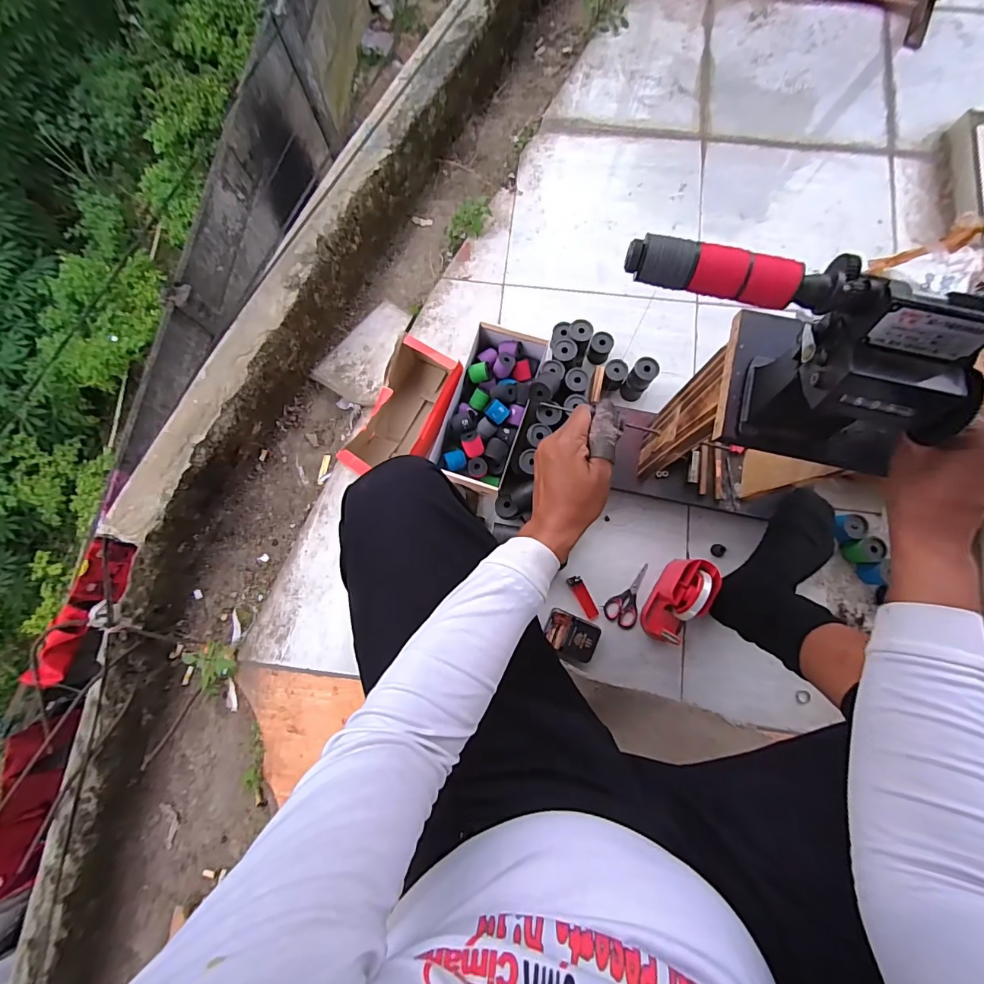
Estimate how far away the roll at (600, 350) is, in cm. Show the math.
Endpoints: (599, 331), (599, 365)
True span ≈ 6.4 cm
Span in pixels = 365 − 331 = 34 px
Focal length ≈ 440 px
Depth = focal length × true span ÷ span in pixels = 440 × 6.4 ÷ 34 = 82.8 cm
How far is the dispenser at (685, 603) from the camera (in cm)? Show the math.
Endpoints: (702, 559), (659, 641)
True span ≈ 15.7 cm
Span in pixels = √((702 − 659)² + (641 − 559)²) = 93 px
Depth = focal length × true span ÷ span in pixels = 440 × 15.7 ÷ 93 = 74.3 cm
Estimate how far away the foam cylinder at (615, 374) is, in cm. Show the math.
Endpoints: (615, 358), (615, 390)
True span ≈ 6.1 cm
Span in pixels = 390 − 358 = 32 px
Depth = focal length × true span ÷ span in pixels = 440 × 6.1 ÷ 32 = 83.9 cm
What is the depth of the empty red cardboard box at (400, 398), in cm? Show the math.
Endpoints: (430, 347), (360, 475)
True span ≈ 27.7 cm
Span in pixels = √((430 − 360)² + (475 − 347)²) = 146 px
Depth = focal length × true span ÷ span in pixels = 440 × 27.7 ÷ 146 = 83.5 cm
